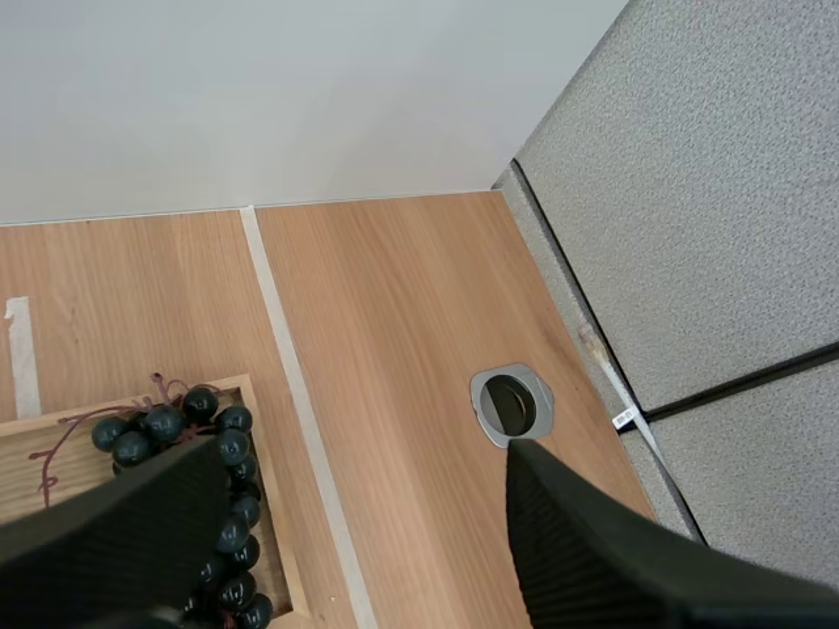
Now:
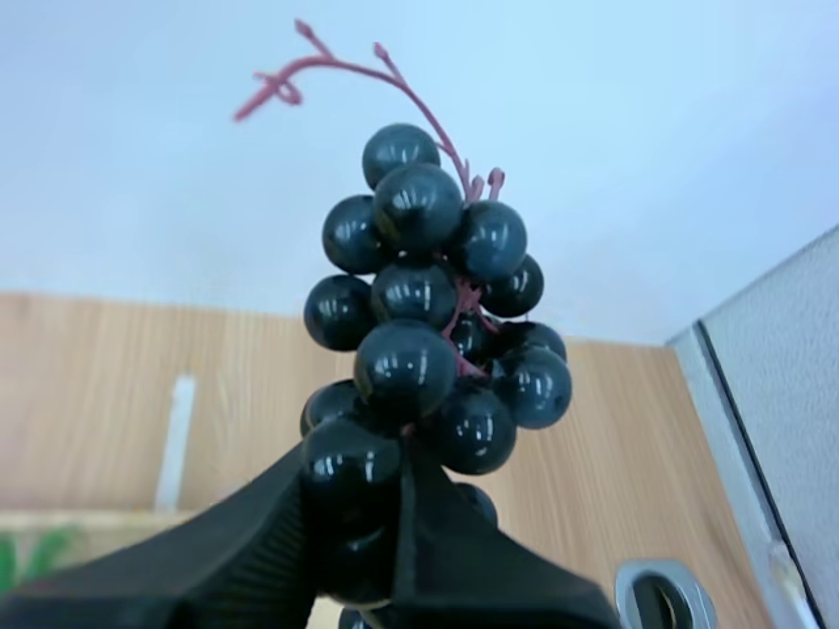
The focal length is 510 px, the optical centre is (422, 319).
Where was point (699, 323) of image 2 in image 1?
[515, 162]
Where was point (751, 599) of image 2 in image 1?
[579, 378]
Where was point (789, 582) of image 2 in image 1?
[596, 351]
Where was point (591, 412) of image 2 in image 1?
[432, 257]
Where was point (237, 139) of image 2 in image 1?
out of view
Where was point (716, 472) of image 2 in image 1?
[545, 288]
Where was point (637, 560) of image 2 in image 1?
[487, 370]
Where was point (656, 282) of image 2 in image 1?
[462, 126]
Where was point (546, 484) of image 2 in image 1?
[399, 324]
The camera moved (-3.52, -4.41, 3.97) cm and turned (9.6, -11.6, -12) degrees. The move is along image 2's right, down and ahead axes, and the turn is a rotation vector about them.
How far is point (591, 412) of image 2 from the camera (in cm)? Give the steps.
Same point in image 1: (432, 257)
Lens distortion: small
Corrected for the turn = (432, 257) rotated by (-9.6, 11.6, 12) degrees = (540, 356)
Disparity in y = 356 - 412 = -56 px
Pixels from centre = 356 - 319 = 37 px
Depth = (focal length × move down - pixels from centre × move ahead) / disparity = (510 × (-4.41) - 37 × 3.97) / (-56) = (-2249.1 - 146.89) / (-56) = -2395.99 / (-56) = 42.8 cm
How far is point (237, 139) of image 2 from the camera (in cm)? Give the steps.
Same point in image 1: out of view, so can't triangulate
Depth ≈ 25.2 cm
